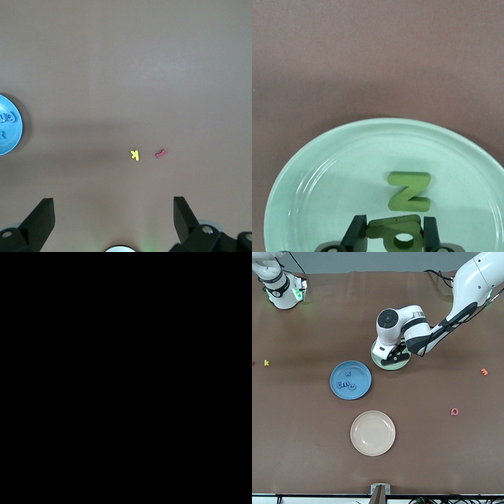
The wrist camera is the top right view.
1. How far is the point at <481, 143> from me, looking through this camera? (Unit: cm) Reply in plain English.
The range from the camera to the point at <481, 143> is 18.4 centimetres.
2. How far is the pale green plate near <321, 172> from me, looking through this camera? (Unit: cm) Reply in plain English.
In this image, the depth of the pale green plate near <321, 172> is roughly 20.6 centimetres.
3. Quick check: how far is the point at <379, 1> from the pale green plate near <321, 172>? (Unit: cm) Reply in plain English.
The real-world distance between the point at <379, 1> and the pale green plate near <321, 172> is approximately 12.9 centimetres.
